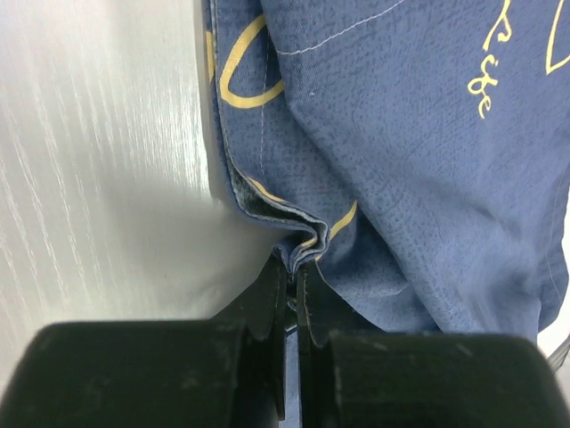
1. Please compare the spot at column 39, row 171 and the spot at column 255, row 149 and say which is nearer to the camera.
Looks like the spot at column 39, row 171.
2. Depth reading at the spot at column 204, row 112?
That's 0.106 m.
3. How much extra depth does the spot at column 482, row 22 have over the spot at column 93, row 300?
Roughly 0.050 m.
4. The spot at column 58, row 45 or the spot at column 240, row 194, which one's closer?
The spot at column 58, row 45, I think.
5. I need the actual distance from the spot at column 204, row 112 to the spot at column 240, row 194, not the on-screen one.
Close to 0.030 m.
6. Estimate, in the real 3D scene, the distance from the spot at column 482, row 22 to the spot at column 58, row 45.
approx 0.169 m
